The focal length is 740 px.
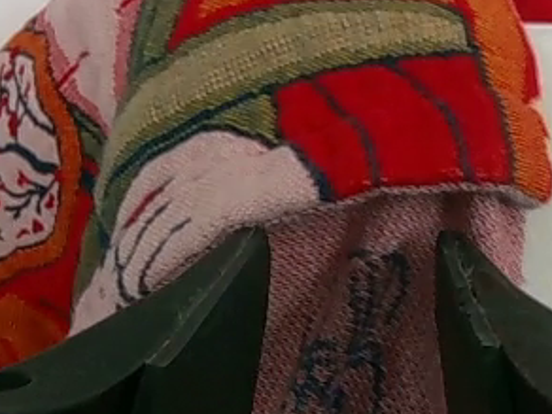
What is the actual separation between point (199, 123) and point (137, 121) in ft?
0.067

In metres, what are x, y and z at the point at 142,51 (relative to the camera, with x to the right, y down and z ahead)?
(-0.033, -0.039, 0.187)

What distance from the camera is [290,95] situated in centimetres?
15.9

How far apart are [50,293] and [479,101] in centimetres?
14.9

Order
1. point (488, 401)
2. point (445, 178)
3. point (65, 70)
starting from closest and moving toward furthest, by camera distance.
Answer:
point (488, 401)
point (445, 178)
point (65, 70)

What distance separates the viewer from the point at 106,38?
0.215 meters

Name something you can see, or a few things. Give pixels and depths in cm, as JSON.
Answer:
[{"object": "pillowcase", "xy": [337, 42], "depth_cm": 16.2}]

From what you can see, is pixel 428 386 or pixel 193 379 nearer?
pixel 193 379

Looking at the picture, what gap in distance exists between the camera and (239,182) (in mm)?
152

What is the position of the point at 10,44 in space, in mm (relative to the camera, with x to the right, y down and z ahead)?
(-83, -52, 244)

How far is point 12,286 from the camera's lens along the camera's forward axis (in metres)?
0.242

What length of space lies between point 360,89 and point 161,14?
0.061 m

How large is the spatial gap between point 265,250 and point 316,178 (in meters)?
0.017

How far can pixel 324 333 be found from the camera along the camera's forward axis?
155 millimetres

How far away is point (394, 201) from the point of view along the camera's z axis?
152mm

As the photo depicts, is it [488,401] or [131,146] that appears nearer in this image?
[488,401]

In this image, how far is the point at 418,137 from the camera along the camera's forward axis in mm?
149

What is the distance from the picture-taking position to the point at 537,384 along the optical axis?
6.9 cm
